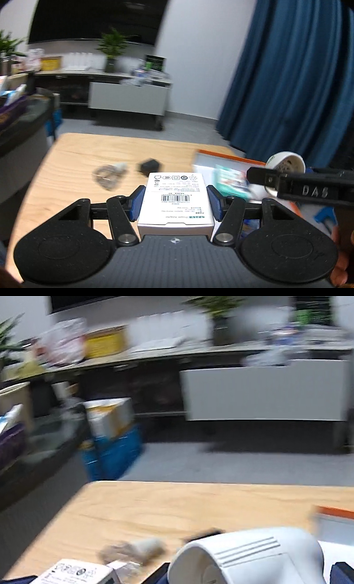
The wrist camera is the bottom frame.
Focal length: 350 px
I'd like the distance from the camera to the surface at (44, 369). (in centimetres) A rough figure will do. Approximately 168 cm
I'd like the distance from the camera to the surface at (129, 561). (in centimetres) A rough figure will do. Approximately 37 cm
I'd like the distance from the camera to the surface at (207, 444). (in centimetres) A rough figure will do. Approximately 160 cm
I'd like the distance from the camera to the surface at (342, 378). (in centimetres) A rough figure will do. Approximately 113 cm
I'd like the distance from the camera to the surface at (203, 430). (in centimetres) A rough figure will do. Approximately 176 cm
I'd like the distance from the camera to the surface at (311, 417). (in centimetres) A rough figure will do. Approximately 124 cm
